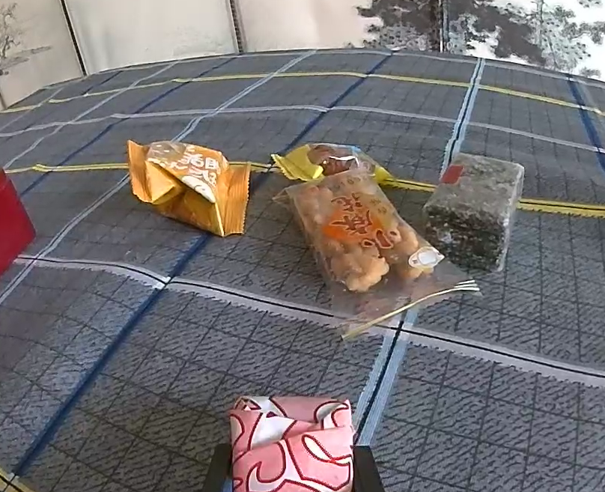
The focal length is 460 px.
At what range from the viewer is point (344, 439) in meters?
0.102

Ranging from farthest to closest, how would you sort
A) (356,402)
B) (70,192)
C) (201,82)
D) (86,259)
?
1. (201,82)
2. (70,192)
3. (86,259)
4. (356,402)

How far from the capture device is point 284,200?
24.2 cm

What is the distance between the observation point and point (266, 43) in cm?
107.2

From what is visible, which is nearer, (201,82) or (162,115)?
(162,115)

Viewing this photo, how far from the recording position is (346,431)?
0.341 feet

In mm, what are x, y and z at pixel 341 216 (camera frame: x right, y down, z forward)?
(17, -13, 195)

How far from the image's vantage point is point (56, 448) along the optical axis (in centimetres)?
13.4

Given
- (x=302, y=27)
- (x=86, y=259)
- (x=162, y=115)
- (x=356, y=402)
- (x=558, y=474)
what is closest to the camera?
(x=558, y=474)

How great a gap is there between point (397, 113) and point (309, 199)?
0.169m

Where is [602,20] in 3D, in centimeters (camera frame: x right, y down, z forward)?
(61.9, -51.8, 74.2)

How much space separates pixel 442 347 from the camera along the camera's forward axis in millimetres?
154

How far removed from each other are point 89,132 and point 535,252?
0.407 meters

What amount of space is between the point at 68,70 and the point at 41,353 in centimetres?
137.1

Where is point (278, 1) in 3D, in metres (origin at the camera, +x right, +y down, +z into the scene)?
(-0.053, -0.587, 0.987)

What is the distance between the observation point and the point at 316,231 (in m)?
0.195

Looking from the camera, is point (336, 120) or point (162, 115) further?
point (162, 115)

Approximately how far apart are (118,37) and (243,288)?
4.042ft

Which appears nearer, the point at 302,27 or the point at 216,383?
the point at 216,383

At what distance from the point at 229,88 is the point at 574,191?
34.1 cm

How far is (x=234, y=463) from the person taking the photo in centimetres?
9.8

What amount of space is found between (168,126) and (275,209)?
0.625 feet

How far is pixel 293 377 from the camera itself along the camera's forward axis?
0.151 meters
